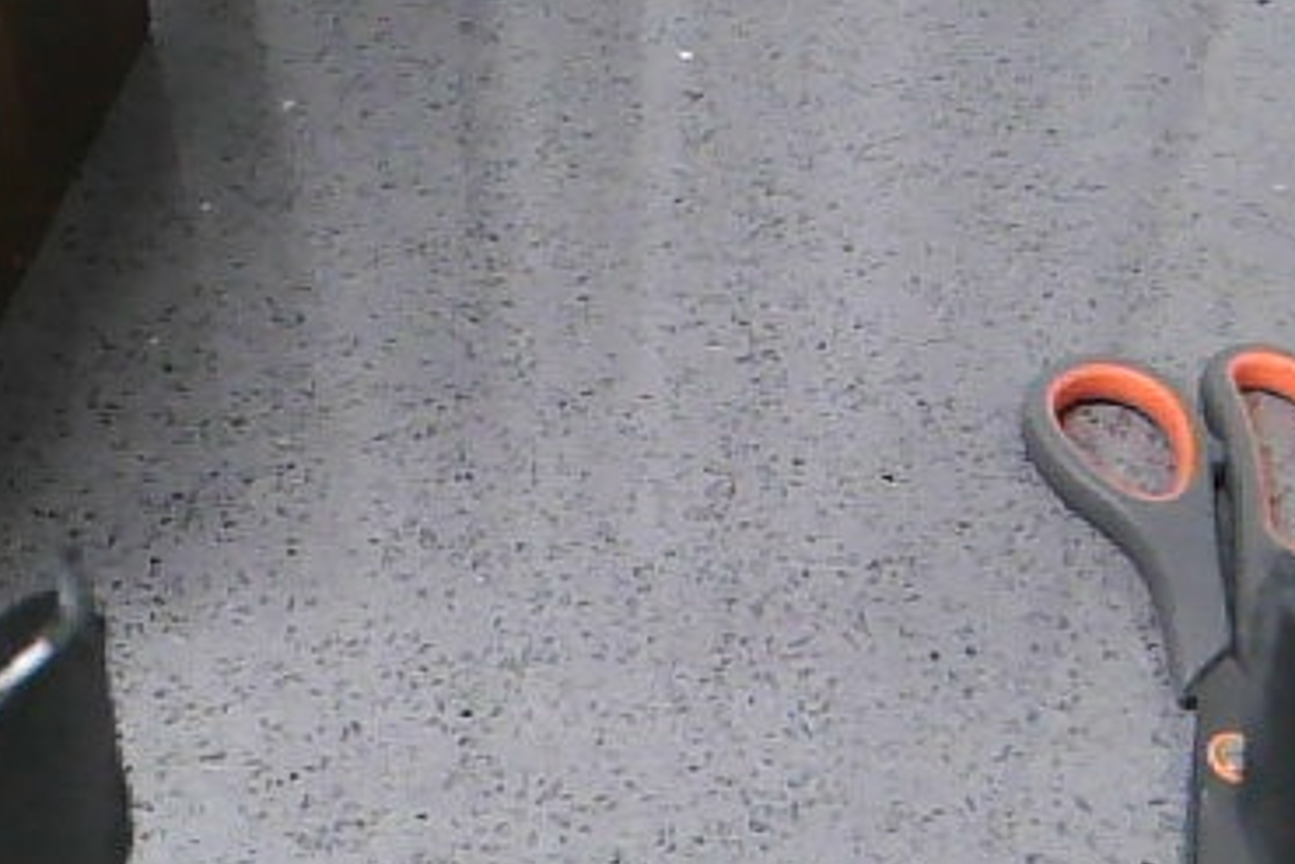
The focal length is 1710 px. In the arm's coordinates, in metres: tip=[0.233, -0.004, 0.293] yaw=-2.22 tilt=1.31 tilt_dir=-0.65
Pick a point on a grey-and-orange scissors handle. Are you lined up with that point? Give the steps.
Grey-and-orange scissors handle: pixel (1160, 529)
Going straight down, the gripper lands: below the image
Gap right in the image ≈ 0.101 m
Gap up in the image ≈ 0.178 m
Image right, in the arm's axes = (cos(yaw), sin(yaw)) = (cos(-2.22), sin(-2.22)) = (-0.605, -0.797)
Image up, in the arm's axes = (-sin(yaw), cos(yaw)) = (0.797, -0.605)
Move = gap right × image right + gap up × image up = 0.101 × (-0.605, -0.797) + 0.178 × (0.797, -0.605) = (0.081, -0.188) m
Goal = tip + move = (0.233, -0.004) + (0.081, -0.188) = (0.314, -0.192) m
Distance to move = √(0.081² + (-0.188)²) = 0.205 m
Lined up (within 0.02 m)? 0.205 ≥ 0.02, so no
